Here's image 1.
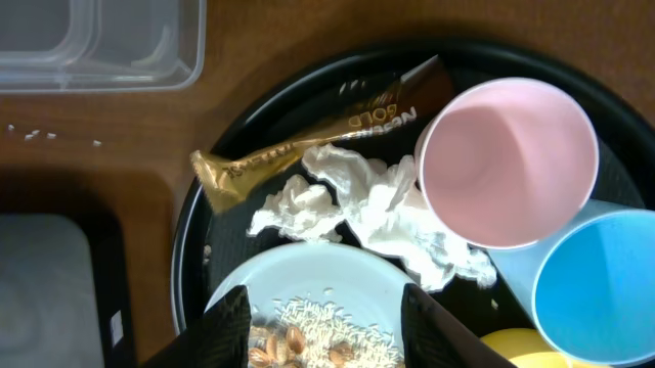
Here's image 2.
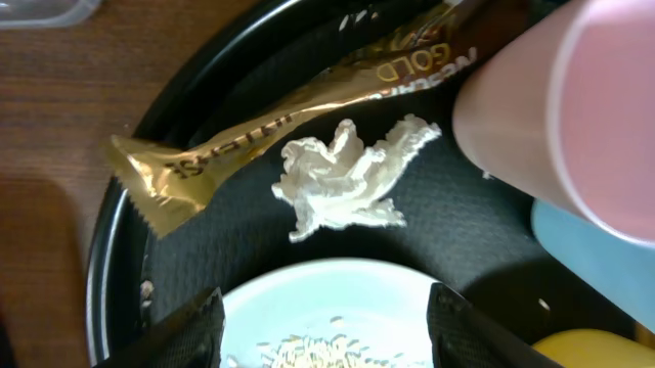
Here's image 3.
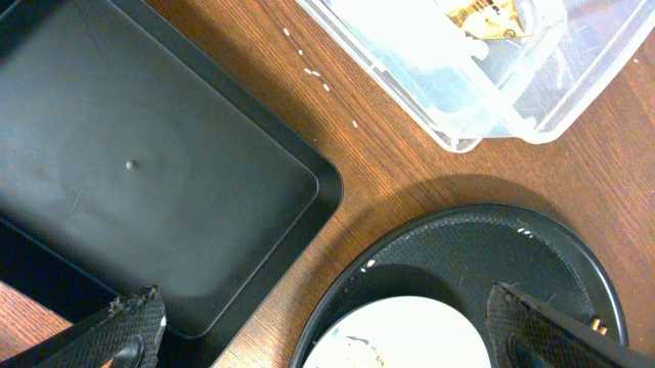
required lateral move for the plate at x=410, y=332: right
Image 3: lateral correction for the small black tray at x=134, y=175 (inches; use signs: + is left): +5.7
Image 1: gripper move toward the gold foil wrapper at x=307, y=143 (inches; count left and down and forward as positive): +0.5, -0.2, +4.8
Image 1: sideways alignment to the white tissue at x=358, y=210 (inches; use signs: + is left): -0.7
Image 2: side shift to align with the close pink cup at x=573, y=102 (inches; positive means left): -2.5
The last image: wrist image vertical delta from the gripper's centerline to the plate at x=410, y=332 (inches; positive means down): +7.0
